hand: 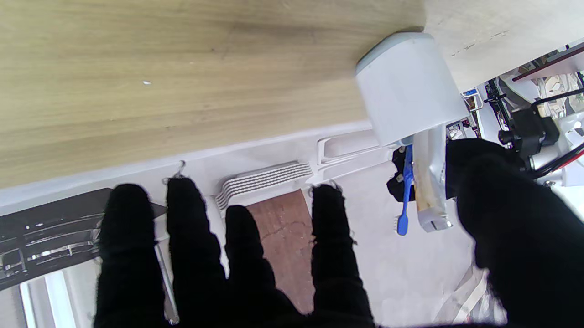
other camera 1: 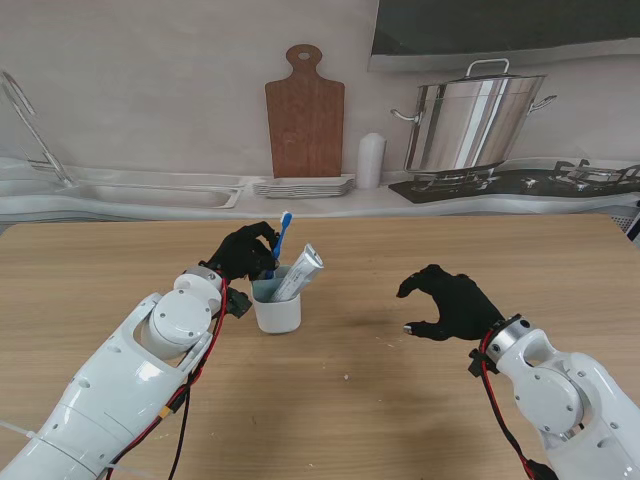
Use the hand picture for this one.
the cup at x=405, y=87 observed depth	0.274 metres.
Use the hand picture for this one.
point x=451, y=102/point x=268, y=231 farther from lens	Point x=268, y=231.
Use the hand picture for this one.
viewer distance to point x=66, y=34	0.142 metres.
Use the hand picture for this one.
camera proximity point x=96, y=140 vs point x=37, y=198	Point x=96, y=140.
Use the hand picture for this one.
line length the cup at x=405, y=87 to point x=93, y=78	0.292 metres.
